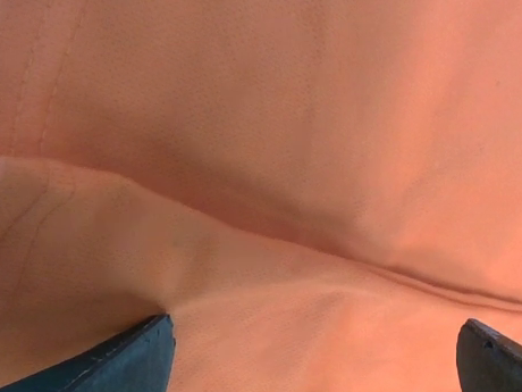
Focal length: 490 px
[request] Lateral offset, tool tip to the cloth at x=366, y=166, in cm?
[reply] Approximately 1.8 cm to the right.
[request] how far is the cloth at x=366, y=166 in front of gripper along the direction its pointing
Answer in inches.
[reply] About 1.8 in along the axis.
